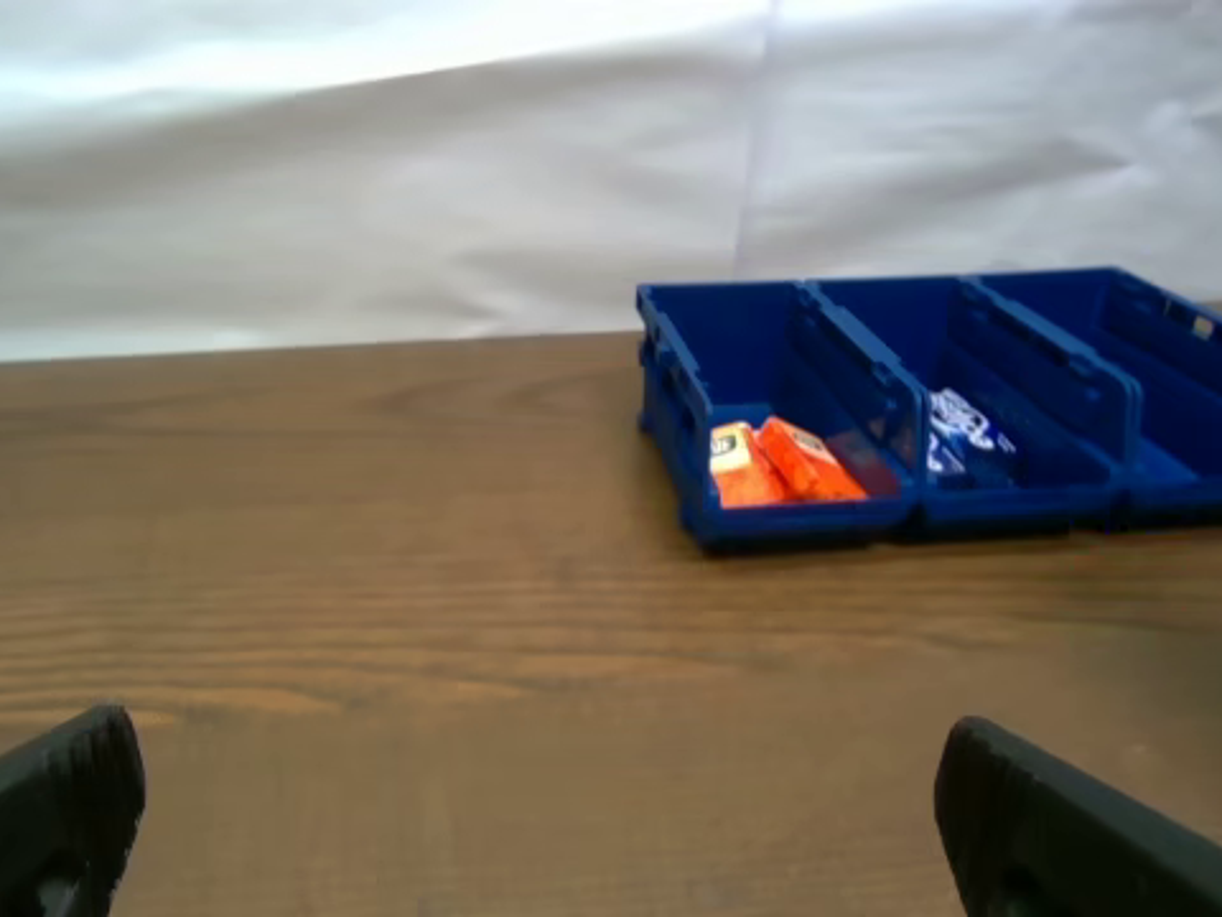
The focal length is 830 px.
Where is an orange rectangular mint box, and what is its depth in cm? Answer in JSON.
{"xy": [808, 467], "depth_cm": 38.8}
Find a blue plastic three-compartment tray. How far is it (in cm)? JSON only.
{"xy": [1164, 416], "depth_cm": 44.0}
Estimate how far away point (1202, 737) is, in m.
0.301
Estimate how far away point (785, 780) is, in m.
0.288
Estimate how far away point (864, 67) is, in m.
0.522
